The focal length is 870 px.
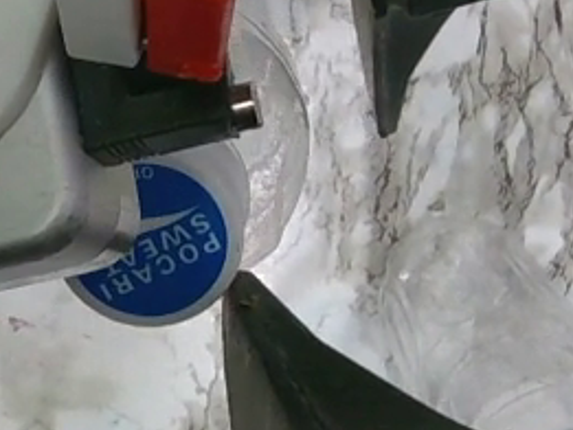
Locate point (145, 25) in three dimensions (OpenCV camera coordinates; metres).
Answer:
(-0.013, -0.017, 0.076)

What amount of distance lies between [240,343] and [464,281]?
26.8cm

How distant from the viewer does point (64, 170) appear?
8.2 cm

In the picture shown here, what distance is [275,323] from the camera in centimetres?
11.8

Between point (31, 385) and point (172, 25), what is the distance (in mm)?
333

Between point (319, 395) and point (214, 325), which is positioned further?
point (214, 325)

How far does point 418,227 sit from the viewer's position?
1.204ft

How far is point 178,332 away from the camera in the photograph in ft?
1.227

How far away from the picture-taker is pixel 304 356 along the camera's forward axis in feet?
0.346

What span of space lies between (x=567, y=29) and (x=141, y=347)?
0.702 feet

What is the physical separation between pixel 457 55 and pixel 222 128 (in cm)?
26.8

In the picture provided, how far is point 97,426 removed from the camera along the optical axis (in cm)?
38.7

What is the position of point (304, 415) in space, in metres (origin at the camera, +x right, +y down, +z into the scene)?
(0.001, 0.020, 0.087)

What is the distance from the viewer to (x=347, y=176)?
35.6 centimetres

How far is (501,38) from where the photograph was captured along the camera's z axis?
0.342 meters

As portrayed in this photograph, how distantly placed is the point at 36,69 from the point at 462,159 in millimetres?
292

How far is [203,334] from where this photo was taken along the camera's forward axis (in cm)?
37.6

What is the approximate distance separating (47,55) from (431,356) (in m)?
0.327

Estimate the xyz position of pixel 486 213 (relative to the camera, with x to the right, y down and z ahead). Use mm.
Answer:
(79, -1, 368)
